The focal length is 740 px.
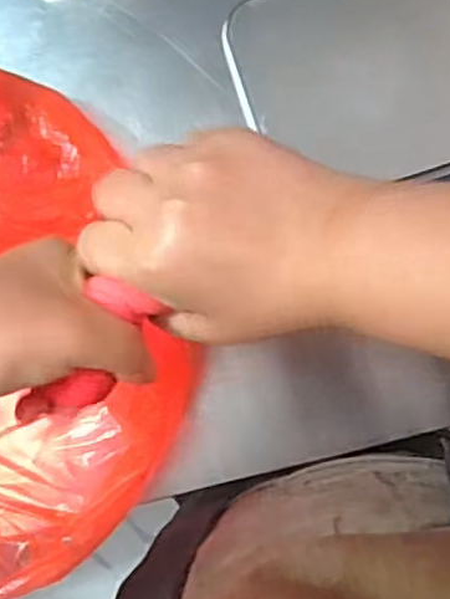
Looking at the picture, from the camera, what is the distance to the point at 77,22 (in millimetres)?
519

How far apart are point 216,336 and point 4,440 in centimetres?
23.2

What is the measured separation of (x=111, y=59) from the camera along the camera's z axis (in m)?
0.514

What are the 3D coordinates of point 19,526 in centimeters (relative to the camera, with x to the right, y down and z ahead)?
(-13.6, 14.9, 49.1)

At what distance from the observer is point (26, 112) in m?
0.450

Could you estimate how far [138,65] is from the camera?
0.512 meters

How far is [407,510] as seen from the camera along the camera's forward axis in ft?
1.147

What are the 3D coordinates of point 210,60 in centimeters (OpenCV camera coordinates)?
(-1.0, -16.4, 50.5)

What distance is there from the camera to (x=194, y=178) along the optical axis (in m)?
0.281

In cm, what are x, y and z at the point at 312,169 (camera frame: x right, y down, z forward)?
(3.3, -5.0, 28.6)

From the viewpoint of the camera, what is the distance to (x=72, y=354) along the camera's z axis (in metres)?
0.280

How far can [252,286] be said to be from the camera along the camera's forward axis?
11.14 inches

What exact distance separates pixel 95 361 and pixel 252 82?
247mm

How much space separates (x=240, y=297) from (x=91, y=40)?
1.018 feet

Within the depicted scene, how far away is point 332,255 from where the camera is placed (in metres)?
0.275
